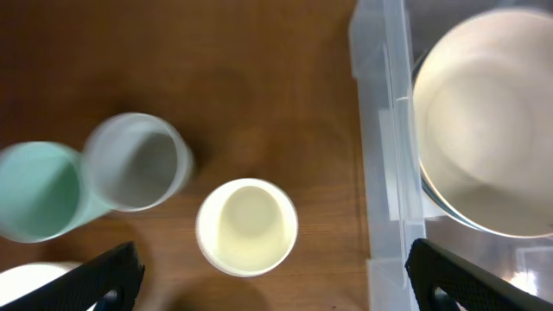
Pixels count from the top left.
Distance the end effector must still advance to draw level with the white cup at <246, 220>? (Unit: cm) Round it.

17 centimetres

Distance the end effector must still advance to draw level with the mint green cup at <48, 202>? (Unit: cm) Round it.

14 centimetres

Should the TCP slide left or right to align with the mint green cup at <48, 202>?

left

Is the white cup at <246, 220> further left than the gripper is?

yes

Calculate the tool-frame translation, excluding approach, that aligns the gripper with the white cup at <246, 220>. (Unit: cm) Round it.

3 centimetres left and 13 centimetres down

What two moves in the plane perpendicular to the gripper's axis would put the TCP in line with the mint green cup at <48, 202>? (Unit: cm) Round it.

21 centimetres left and 8 centimetres down

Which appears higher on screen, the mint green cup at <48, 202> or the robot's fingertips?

the mint green cup at <48, 202>

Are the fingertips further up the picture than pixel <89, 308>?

yes

